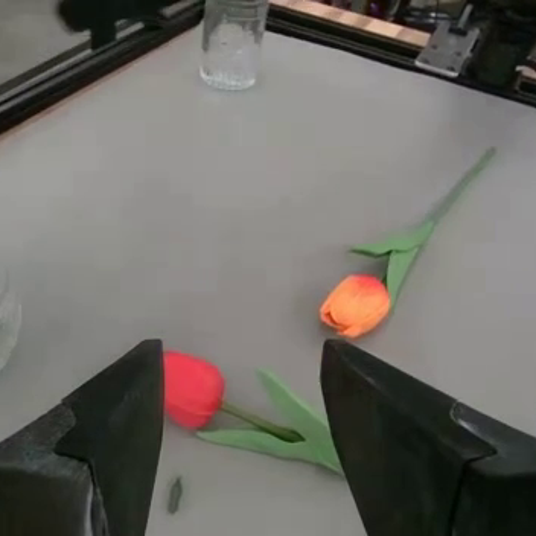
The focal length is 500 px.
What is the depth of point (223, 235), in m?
0.372
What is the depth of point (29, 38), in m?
2.577
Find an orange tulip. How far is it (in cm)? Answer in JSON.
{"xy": [355, 302], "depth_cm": 30.4}
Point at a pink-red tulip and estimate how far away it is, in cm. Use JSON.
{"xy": [194, 390], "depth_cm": 25.0}
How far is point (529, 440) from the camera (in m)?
0.063
